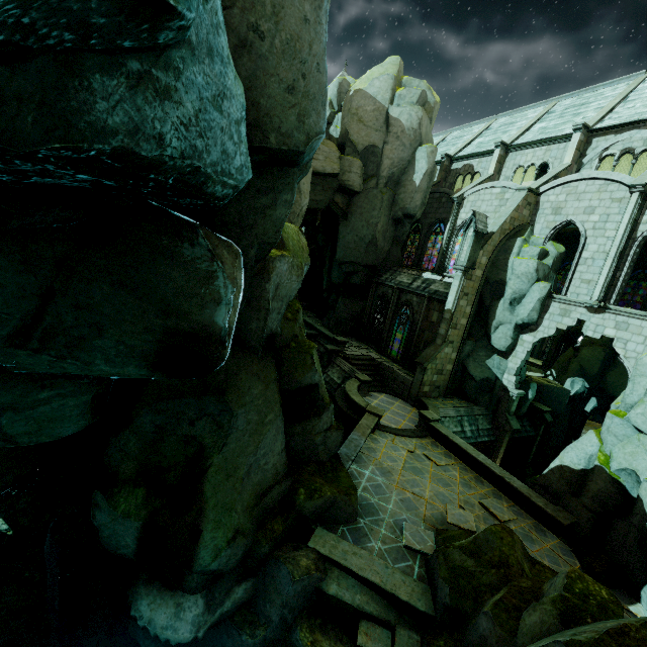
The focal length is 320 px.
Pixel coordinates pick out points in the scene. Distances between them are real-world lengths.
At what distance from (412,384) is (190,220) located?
19.3 m

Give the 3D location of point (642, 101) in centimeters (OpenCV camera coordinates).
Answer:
(2104, -1464, 2134)

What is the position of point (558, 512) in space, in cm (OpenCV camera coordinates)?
(931, 747, 1281)

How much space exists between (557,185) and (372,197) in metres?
12.4

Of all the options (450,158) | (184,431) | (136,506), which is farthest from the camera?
(450,158)

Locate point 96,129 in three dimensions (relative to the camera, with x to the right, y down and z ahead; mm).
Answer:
(-1791, -1528, 2553)

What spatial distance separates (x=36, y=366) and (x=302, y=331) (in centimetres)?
839

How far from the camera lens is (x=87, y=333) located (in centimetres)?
551

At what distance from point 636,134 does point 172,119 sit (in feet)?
93.4

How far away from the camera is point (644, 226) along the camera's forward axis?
656 inches

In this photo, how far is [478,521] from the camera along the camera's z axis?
12.3 metres

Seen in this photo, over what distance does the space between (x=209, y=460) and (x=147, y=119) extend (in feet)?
25.5

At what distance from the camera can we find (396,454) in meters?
15.5

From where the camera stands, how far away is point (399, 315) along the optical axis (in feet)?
85.8

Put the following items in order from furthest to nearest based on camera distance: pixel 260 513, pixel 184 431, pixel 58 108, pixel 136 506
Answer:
pixel 260 513 → pixel 184 431 → pixel 136 506 → pixel 58 108

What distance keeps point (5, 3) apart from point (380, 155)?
2850cm

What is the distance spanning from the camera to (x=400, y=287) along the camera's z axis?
2616 centimetres

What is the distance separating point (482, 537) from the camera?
8.80 metres

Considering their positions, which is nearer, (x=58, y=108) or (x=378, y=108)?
(x=58, y=108)

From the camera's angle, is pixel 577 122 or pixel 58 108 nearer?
pixel 58 108

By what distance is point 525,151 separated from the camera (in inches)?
1020

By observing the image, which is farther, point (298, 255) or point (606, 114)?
point (606, 114)

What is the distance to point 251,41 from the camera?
4.97m
